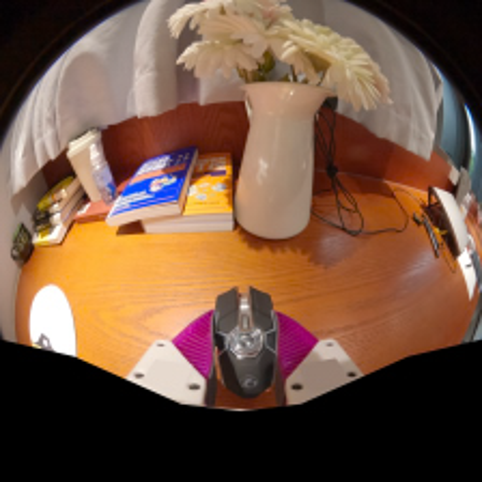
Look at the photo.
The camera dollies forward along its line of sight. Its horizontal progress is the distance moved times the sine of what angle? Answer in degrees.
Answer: 40
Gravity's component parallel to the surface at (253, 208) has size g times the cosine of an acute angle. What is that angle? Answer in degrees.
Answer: 14
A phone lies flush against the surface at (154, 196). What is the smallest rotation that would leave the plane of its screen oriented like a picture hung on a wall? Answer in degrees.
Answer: 84
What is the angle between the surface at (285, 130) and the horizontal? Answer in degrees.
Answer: 89
